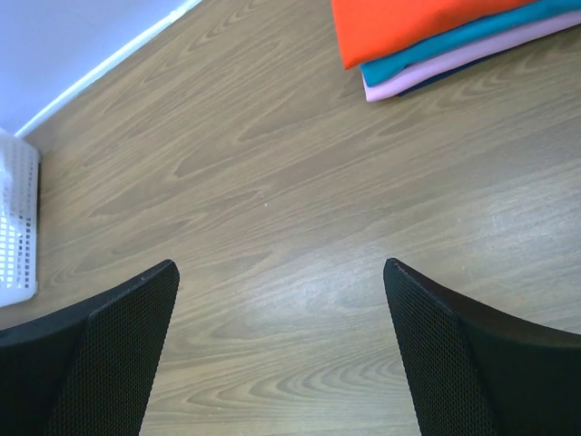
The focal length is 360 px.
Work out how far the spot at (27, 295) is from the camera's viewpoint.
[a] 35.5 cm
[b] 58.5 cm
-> b
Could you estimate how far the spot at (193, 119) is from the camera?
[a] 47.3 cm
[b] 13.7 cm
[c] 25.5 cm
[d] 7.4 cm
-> a
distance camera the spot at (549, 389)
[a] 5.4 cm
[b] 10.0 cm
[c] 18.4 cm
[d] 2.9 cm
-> a
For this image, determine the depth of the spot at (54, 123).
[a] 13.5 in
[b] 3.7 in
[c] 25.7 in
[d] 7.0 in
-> c
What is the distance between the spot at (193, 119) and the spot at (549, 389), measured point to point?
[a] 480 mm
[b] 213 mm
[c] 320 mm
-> a
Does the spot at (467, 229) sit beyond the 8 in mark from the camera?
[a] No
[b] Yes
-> b
